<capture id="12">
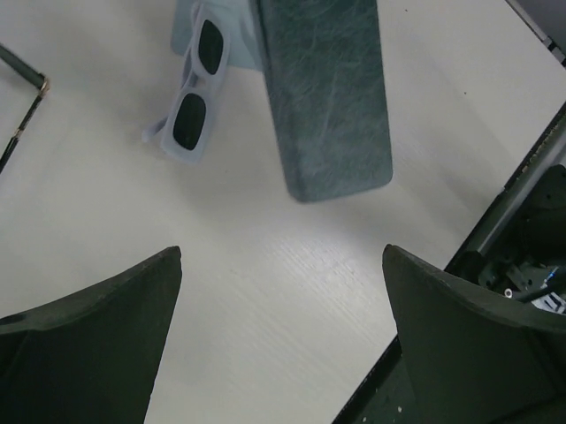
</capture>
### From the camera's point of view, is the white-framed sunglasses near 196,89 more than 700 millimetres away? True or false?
False.

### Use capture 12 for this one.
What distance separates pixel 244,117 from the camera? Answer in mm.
Roughly 339 millimetres.

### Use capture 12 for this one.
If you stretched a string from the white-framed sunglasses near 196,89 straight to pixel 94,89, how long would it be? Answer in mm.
Roughly 92 millimetres.

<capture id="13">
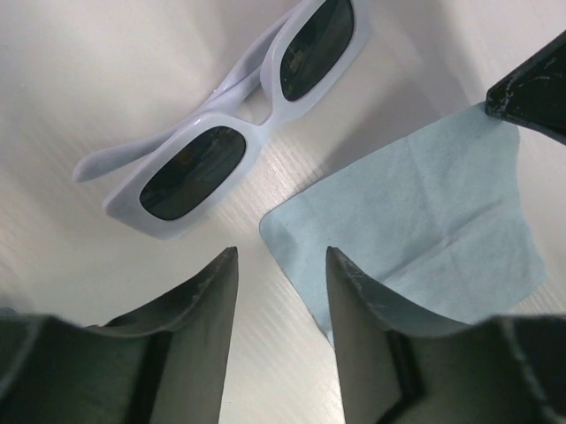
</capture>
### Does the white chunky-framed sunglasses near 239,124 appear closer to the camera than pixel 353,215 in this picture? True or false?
True.

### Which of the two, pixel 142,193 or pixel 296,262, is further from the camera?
Pixel 296,262.

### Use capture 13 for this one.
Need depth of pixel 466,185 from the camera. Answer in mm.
Roughly 193 millimetres.

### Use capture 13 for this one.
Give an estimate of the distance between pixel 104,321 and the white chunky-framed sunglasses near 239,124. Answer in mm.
Roughly 112 millimetres.

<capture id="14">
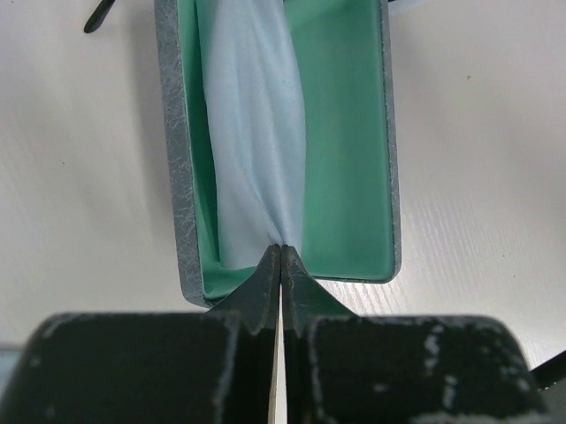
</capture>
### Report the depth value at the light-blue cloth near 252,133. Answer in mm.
Roughly 155 millimetres.

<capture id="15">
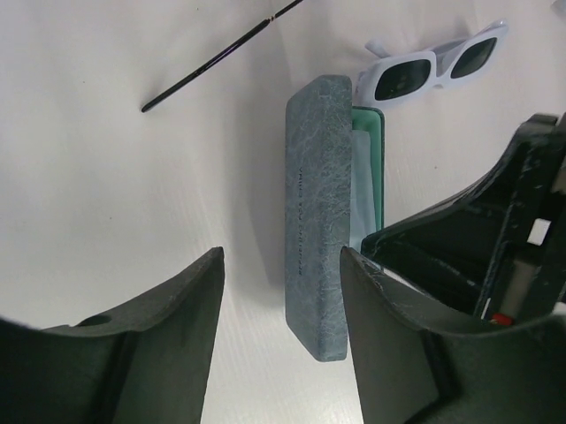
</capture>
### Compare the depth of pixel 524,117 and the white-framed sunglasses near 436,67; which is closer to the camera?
The white-framed sunglasses near 436,67.

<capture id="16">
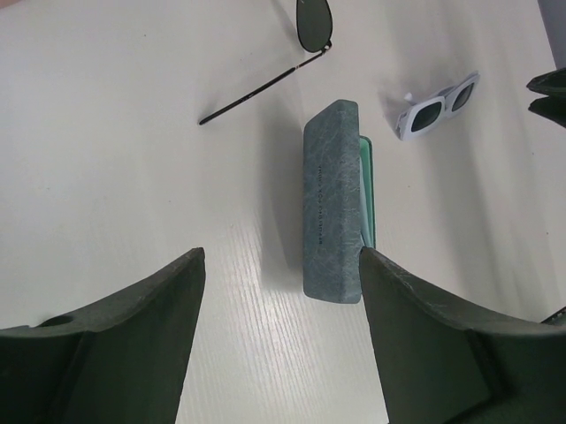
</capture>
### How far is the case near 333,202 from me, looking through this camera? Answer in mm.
Roughly 267 millimetres.

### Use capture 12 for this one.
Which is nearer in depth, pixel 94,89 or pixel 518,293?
Pixel 94,89.

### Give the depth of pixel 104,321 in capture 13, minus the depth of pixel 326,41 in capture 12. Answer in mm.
-27 millimetres.

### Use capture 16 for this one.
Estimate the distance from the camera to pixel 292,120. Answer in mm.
Roughly 344 millimetres.

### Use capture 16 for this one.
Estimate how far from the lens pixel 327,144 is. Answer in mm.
Roughly 282 millimetres.

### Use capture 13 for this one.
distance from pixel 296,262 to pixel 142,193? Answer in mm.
Roughly 82 millimetres.

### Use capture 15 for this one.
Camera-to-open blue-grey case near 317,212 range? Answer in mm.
Roughly 189 millimetres.

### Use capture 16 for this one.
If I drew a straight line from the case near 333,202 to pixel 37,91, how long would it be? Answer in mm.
Roughly 235 millimetres.

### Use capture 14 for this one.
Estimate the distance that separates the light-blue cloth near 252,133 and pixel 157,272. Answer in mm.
Roughly 105 millimetres.

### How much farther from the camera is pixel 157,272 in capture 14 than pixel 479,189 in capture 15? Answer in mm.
44 millimetres.

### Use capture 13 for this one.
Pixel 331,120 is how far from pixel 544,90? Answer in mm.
Roughly 88 millimetres.

